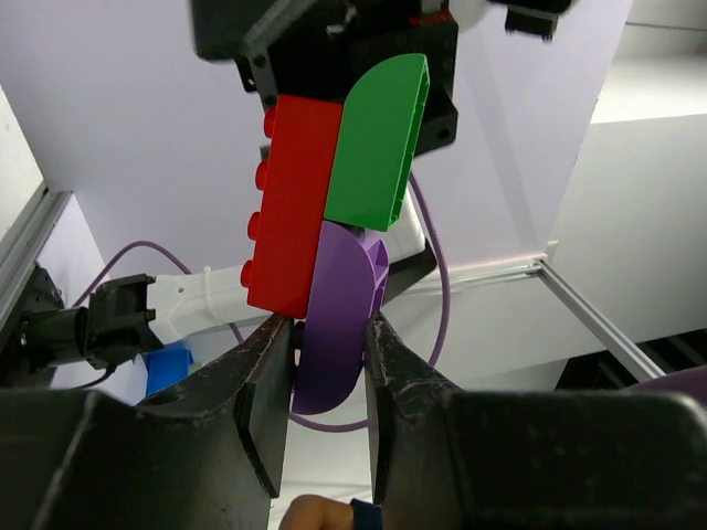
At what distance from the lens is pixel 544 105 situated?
0.770 metres

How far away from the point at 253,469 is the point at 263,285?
6.2 centimetres

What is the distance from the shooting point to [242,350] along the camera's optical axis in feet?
0.333

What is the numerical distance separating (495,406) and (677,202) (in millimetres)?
1367

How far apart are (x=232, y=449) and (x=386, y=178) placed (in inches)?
3.19

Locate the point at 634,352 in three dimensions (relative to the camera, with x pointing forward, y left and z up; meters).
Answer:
(0.787, -0.531, -0.153)

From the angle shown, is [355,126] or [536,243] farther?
[536,243]

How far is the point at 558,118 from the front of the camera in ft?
2.611

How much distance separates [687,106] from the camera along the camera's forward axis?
0.951 metres

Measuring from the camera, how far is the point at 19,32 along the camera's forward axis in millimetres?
535

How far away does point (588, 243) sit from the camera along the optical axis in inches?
43.60

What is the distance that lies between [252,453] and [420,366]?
0.125 ft

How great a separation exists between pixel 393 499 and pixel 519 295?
1.190 metres

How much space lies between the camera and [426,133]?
0.707 feet

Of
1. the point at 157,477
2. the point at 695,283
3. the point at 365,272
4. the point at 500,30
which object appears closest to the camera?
the point at 157,477

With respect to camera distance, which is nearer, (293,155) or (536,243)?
(293,155)

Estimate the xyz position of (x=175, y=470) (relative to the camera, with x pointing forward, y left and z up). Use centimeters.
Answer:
(5.1, 2.0, -2.4)

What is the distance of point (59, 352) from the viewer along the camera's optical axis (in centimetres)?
46.3

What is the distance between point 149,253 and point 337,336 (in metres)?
0.726

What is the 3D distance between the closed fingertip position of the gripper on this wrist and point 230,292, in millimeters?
349

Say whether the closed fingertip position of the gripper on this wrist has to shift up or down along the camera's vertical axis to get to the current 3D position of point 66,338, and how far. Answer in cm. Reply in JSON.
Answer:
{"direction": "down", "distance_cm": 5.8}

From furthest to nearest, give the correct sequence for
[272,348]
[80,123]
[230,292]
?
[80,123], [230,292], [272,348]

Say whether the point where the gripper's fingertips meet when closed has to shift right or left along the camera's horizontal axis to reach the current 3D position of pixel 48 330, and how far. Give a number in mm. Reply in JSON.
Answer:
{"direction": "left", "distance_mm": 313}

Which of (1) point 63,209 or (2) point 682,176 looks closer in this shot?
(1) point 63,209

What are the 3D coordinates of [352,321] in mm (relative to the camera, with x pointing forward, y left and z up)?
(131, -2, -16)

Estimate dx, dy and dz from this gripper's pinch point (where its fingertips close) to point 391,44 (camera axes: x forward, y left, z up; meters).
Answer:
(0.042, -0.026, 0.117)

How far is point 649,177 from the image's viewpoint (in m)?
1.014
